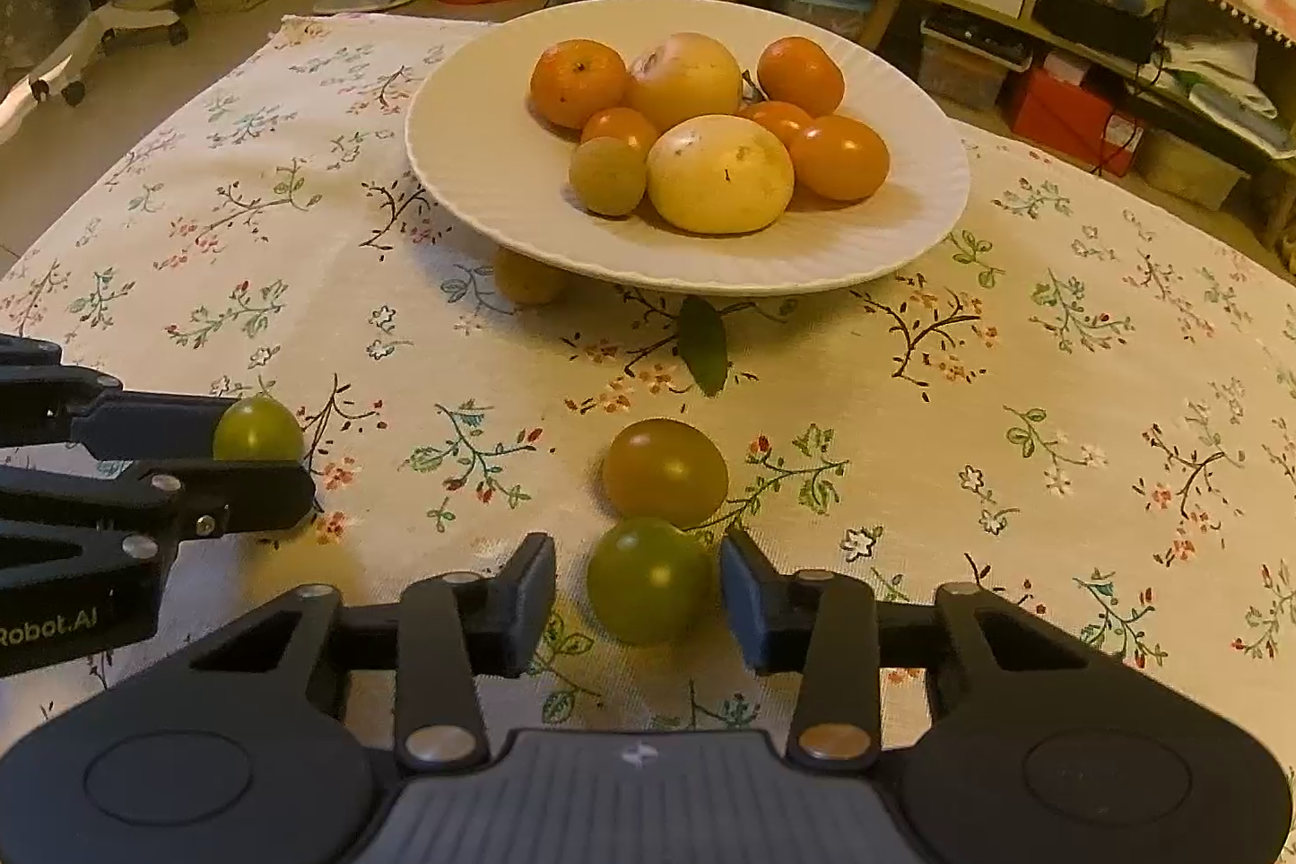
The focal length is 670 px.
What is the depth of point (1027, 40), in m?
0.805
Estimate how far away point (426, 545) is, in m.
0.168
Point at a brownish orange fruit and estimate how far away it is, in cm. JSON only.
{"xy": [665, 471], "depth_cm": 16.2}
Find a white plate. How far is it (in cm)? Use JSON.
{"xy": [903, 231], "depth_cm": 19.6}
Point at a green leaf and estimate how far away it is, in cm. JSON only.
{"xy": [703, 344], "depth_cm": 21.0}
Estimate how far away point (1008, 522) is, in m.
0.168
